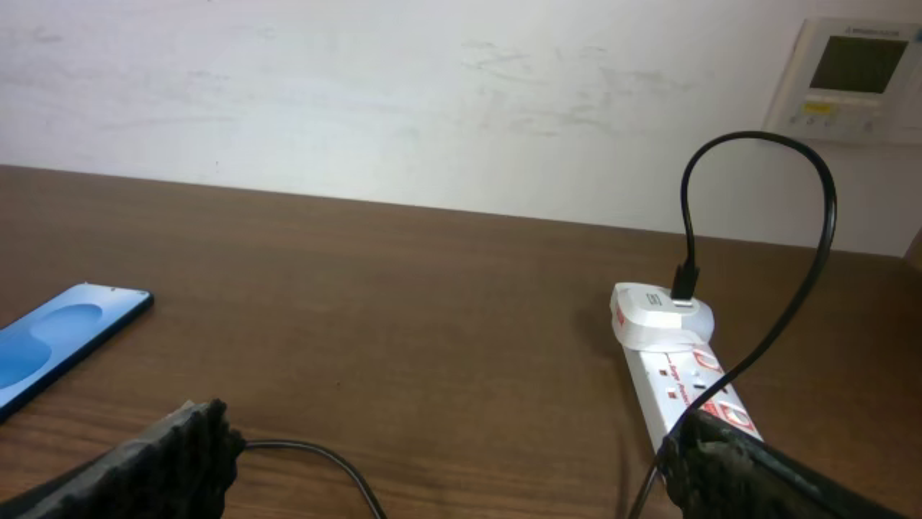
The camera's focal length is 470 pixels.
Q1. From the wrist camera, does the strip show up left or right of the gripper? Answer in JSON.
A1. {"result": "right"}

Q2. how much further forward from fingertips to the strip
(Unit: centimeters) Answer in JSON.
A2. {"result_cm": 20.9}

